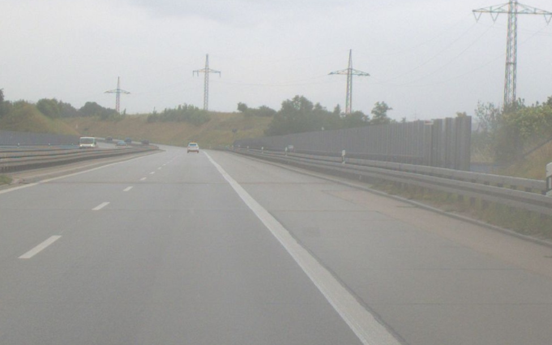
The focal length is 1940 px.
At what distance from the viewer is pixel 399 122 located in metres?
79.2

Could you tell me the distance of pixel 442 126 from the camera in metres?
64.6

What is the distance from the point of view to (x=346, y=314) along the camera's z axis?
55.8 ft

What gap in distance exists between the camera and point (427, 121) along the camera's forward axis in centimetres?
6795

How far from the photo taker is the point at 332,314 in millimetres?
16984

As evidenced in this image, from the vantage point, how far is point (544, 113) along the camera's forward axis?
55.7 meters
